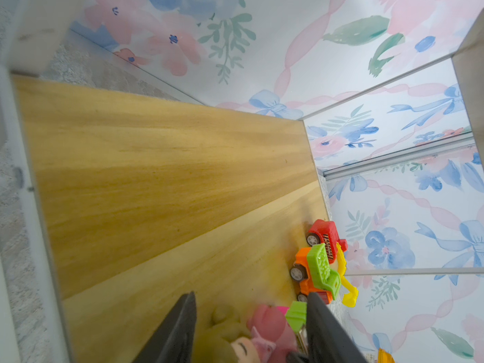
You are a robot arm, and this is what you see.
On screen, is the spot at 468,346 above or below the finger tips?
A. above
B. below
B
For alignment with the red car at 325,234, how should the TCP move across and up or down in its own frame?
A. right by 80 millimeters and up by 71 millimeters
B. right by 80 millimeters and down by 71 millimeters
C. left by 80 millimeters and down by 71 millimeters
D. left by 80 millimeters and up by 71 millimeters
B
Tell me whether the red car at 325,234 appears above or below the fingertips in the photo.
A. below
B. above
B
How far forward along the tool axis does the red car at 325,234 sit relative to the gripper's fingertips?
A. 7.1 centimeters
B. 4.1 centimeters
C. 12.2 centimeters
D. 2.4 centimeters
C
